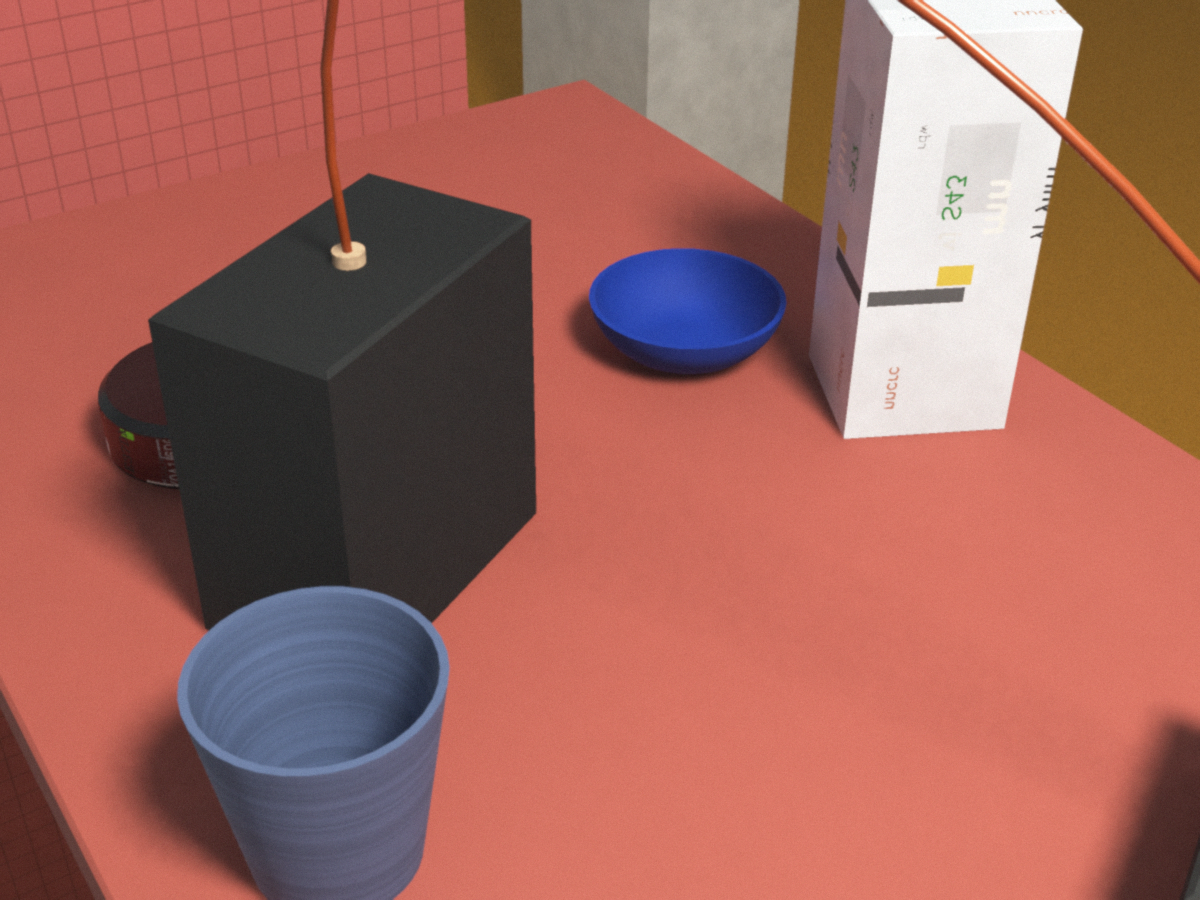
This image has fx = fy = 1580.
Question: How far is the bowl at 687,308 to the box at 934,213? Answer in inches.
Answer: 7.1

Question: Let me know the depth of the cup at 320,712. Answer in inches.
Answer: 21.5

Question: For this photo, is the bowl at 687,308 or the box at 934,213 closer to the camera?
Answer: box

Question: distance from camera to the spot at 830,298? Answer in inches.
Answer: 29.4

